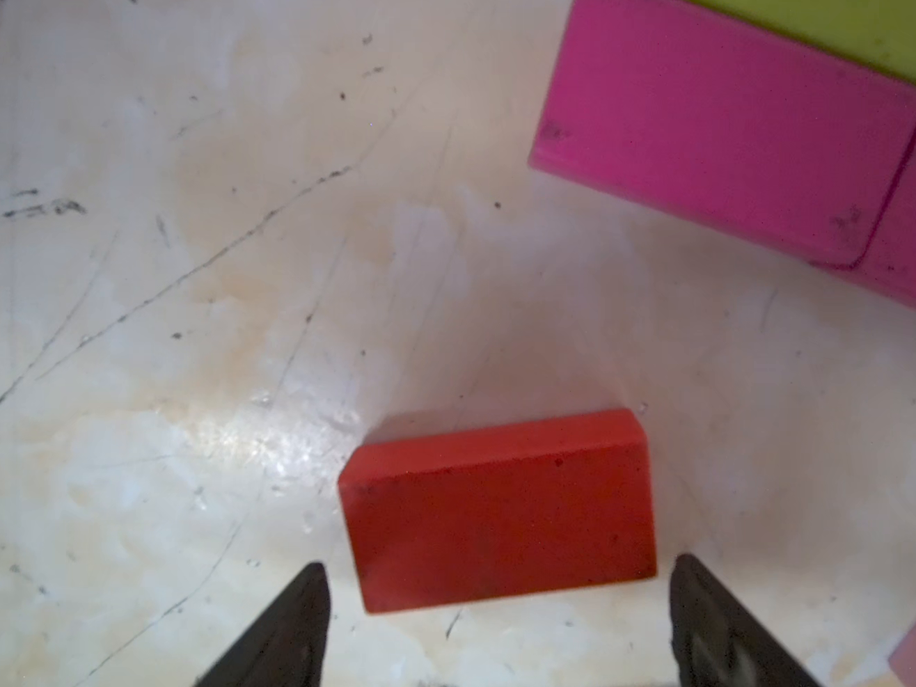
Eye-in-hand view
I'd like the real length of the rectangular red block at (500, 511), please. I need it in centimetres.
5.9 cm
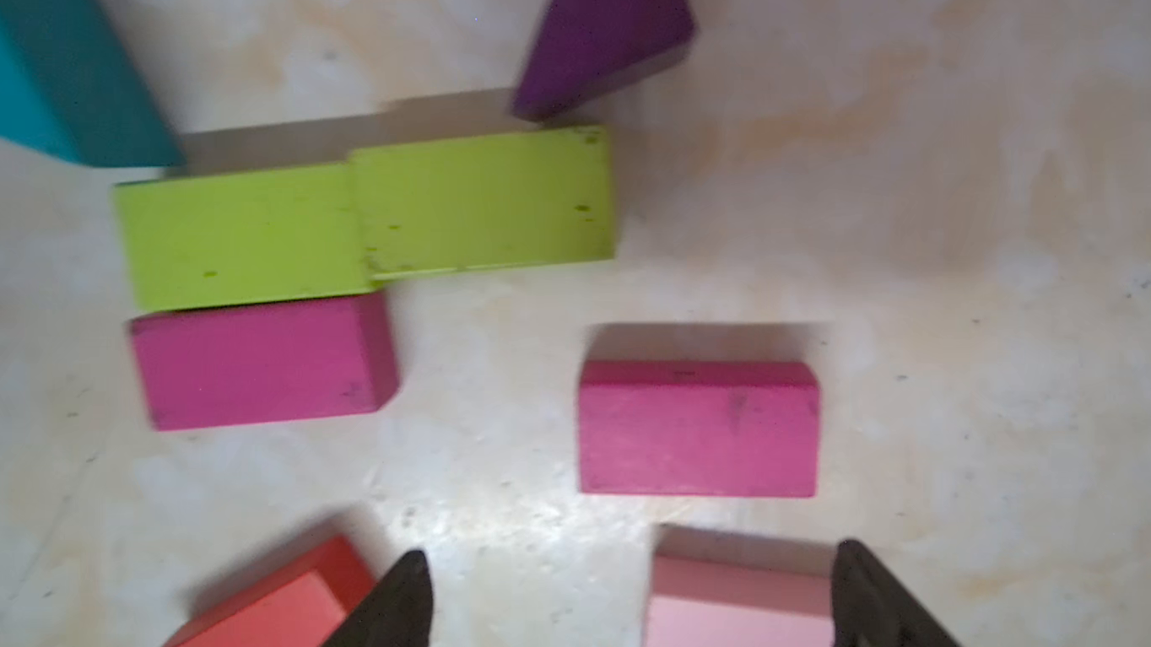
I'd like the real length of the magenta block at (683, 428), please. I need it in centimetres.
5.9 cm
